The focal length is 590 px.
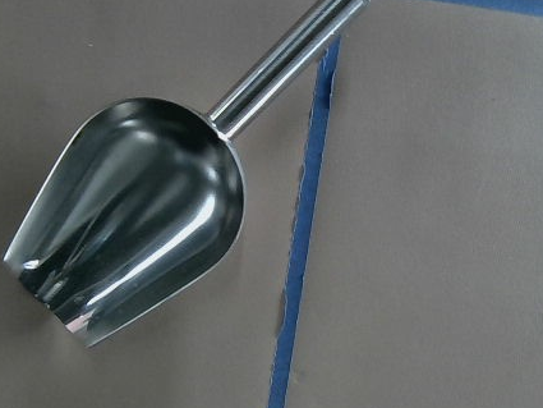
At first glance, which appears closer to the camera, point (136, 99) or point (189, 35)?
point (136, 99)

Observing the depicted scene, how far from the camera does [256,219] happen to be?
35.5 cm

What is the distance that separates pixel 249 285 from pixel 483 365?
152 millimetres

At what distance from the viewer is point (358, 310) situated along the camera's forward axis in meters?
0.356

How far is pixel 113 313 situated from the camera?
1.081 feet

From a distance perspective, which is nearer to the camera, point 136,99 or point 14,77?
point 136,99

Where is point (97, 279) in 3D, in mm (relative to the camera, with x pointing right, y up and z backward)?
(-97, -42, -327)

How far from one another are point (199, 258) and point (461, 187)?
6.34 inches

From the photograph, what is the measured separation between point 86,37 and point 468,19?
8.75 inches

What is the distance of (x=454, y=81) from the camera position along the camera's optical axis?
351 mm

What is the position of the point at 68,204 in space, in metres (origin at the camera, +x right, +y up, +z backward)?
(-0.111, 0.000, -0.323)

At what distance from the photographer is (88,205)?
32.2cm

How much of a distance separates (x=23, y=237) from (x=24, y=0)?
138 mm

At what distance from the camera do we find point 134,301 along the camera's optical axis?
32.7 centimetres

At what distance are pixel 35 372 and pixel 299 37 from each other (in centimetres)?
25.2

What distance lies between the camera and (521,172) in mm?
354

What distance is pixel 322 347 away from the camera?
1.171 feet

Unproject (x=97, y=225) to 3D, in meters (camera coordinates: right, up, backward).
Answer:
(-0.095, -0.012, -0.323)

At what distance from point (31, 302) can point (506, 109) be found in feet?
1.007

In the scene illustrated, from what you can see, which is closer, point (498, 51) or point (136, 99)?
point (136, 99)

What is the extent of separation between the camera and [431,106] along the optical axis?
13.84 inches
